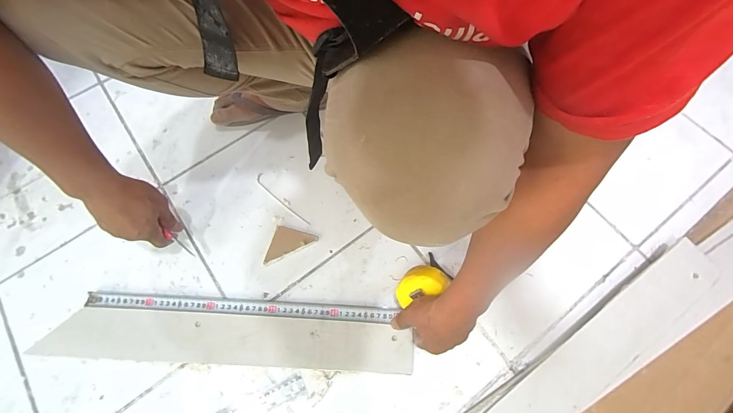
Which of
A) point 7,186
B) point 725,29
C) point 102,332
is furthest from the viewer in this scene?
point 7,186

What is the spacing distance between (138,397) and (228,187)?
345mm

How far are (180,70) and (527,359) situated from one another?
599 millimetres

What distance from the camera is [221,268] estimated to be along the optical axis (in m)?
0.538

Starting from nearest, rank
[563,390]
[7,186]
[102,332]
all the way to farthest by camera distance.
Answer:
[563,390] < [102,332] < [7,186]

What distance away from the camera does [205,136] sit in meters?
0.622

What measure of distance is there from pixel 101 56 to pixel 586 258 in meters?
0.699

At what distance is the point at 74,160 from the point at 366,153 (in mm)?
358

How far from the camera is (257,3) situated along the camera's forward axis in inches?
13.72

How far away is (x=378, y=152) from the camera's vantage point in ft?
0.640

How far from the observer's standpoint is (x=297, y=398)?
1.545ft

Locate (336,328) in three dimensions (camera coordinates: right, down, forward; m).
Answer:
(-0.046, 0.187, 0.494)

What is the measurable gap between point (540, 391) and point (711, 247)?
369 mm

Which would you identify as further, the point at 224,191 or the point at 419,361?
the point at 224,191

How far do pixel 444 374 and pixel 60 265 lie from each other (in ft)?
2.114

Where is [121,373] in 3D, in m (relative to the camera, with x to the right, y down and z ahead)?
(-0.363, 0.247, 0.478)

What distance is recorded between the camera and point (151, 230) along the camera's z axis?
0.455 m

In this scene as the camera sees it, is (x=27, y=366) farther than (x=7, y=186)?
No

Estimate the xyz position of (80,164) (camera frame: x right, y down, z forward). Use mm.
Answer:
(-321, -47, 362)

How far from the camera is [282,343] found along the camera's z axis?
48.5 centimetres

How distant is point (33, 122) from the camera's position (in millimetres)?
309

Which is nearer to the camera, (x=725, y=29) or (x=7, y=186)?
(x=725, y=29)

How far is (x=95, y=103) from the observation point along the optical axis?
64.3cm
